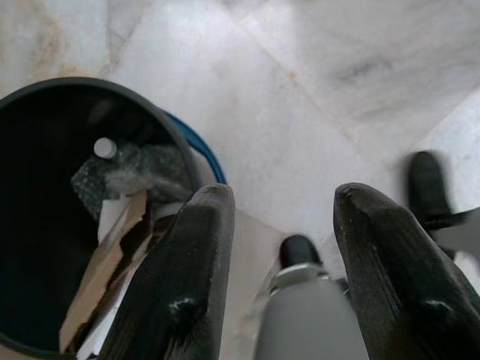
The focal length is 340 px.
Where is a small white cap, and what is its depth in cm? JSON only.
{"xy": [103, 147], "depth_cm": 48.6}
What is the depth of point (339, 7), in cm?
62.5
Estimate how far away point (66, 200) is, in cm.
51.2
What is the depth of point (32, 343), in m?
0.352
